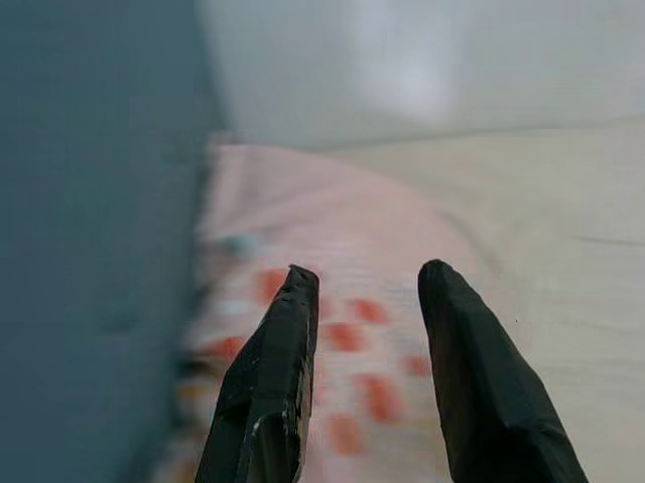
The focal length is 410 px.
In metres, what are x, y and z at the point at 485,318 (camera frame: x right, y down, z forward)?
(0.030, 0.015, 0.079)

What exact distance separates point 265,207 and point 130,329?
246mm

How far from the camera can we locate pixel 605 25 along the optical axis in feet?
2.88

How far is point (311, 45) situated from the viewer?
0.83 metres

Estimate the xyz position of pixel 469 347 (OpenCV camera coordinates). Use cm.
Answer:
(2.5, 1.9, 7.3)

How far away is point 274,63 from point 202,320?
0.66m

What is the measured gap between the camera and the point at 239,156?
0.58 metres

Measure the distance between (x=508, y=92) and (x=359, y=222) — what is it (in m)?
0.69

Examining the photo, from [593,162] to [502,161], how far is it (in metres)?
0.19

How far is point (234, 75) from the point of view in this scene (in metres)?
0.83

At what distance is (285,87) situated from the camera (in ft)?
2.81

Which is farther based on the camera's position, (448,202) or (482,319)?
(448,202)

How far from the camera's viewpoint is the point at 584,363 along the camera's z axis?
1.698ft

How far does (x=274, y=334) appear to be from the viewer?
75 mm

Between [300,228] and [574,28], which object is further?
[574,28]

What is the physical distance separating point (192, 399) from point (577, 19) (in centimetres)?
102.3

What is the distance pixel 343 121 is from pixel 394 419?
2.437 ft

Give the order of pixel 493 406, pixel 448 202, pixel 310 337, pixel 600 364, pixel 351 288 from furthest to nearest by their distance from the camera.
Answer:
pixel 448 202, pixel 600 364, pixel 351 288, pixel 310 337, pixel 493 406

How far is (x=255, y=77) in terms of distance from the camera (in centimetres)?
84.1

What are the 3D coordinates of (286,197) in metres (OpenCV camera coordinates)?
(-0.048, -0.052, 0.485)

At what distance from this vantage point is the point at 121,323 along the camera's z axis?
23.6 cm

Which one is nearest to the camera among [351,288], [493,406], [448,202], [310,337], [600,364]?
[493,406]

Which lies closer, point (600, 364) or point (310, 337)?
point (310, 337)
